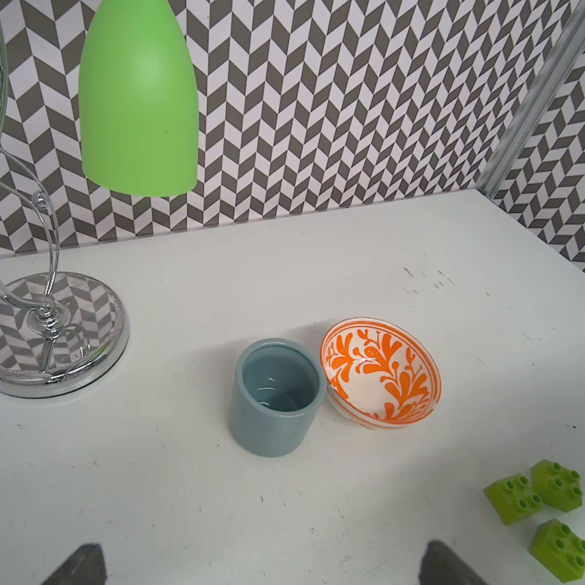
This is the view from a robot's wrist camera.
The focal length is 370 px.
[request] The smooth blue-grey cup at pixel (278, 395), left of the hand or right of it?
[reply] right
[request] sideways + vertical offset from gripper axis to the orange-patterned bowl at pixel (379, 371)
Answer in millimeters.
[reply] 142 right / 120 down
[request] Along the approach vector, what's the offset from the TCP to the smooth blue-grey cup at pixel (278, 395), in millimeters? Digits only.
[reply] 240
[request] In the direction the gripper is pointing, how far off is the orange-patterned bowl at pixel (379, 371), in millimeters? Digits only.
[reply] 277
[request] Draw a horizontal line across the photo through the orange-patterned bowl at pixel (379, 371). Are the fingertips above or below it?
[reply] Below
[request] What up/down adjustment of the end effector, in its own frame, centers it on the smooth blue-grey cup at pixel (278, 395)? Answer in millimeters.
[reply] 123 down
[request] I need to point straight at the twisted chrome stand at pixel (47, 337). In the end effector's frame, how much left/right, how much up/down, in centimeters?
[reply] 19 left / 8 down
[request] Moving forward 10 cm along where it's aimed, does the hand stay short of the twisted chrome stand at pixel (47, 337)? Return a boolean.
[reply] True
